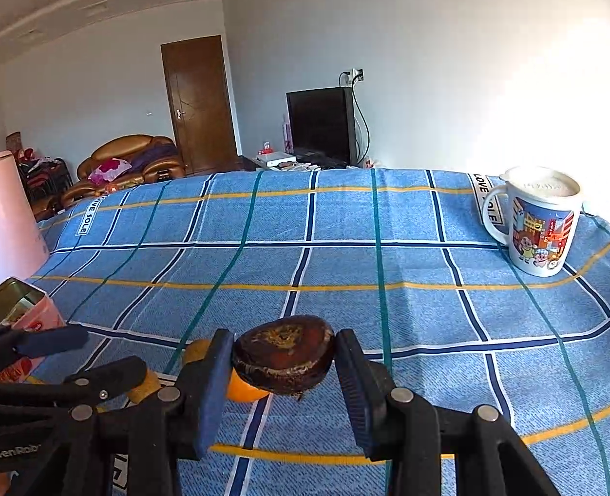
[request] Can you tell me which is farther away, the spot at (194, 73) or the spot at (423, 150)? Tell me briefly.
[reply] Farther: the spot at (194, 73)
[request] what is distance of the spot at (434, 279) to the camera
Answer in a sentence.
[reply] It's 26 centimeters away.
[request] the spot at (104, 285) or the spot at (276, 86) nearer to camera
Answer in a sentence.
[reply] The spot at (104, 285) is the nearer one.
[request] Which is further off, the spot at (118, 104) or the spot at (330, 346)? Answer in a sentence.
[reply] The more distant is the spot at (118, 104).
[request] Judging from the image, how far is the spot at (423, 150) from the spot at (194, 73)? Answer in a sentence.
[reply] I'd say 373 centimeters.
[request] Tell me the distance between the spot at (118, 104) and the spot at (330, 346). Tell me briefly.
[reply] ~446 centimeters
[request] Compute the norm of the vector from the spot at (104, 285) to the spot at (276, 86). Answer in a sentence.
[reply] It comes to 275 centimeters.
